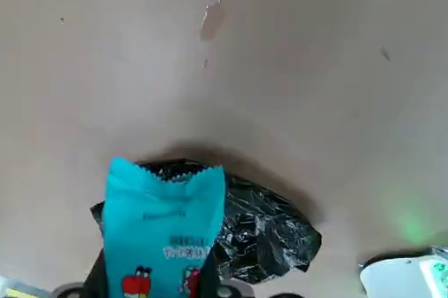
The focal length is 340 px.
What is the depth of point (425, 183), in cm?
51.8
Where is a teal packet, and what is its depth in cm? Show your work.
Location: (161, 224)
Opposite edges: (103, 253), (203, 262)
Apparent size = sqrt((203 - 103)^2 + (262 - 253)^2) = 100 px
Actual size: about 3.8 cm
Distance = focal length * actual size / apparent size = 340 * 3.8 / 100 = 12.9 cm
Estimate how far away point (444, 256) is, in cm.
60.9
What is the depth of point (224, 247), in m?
0.73
